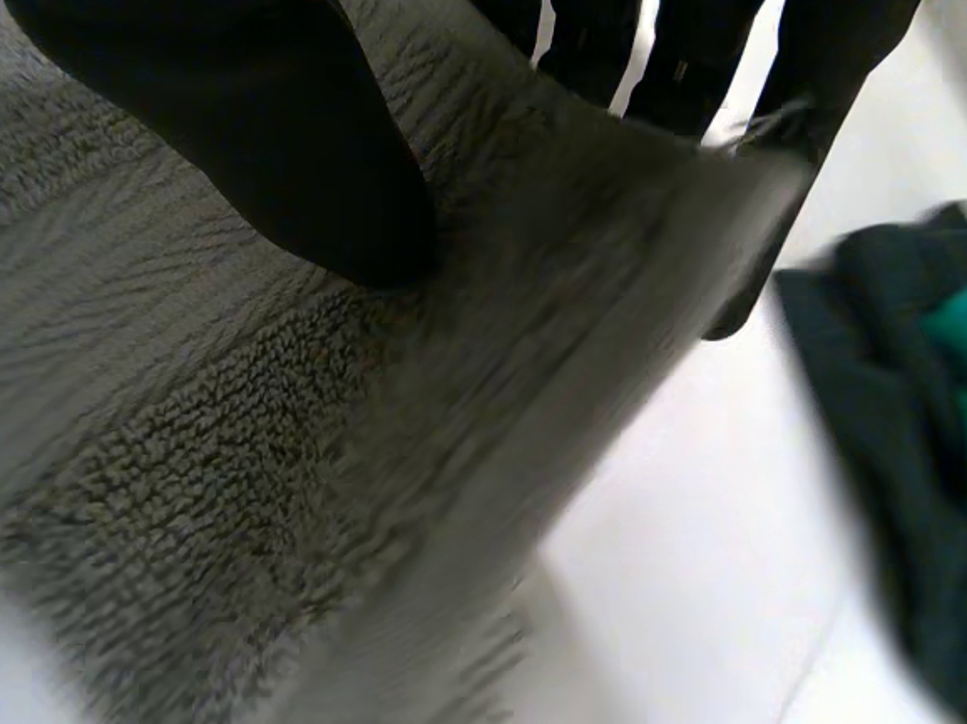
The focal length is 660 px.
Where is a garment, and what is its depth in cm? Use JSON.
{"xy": [966, 586], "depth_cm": 23.0}
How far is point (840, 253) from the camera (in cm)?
27.7
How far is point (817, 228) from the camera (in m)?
0.323
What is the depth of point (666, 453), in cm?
21.9
